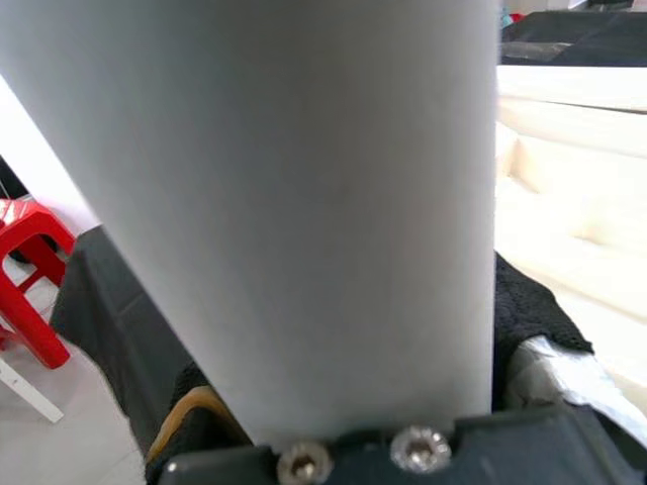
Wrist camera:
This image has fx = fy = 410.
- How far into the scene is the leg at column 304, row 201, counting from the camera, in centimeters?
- Approximately 4.5 cm.
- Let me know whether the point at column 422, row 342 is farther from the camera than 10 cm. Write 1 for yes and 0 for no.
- 0
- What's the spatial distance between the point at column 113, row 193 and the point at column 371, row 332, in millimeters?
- Approximately 37 mm.
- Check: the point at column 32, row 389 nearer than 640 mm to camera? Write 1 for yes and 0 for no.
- 0
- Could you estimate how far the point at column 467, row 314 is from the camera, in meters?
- Approximately 0.062 m.
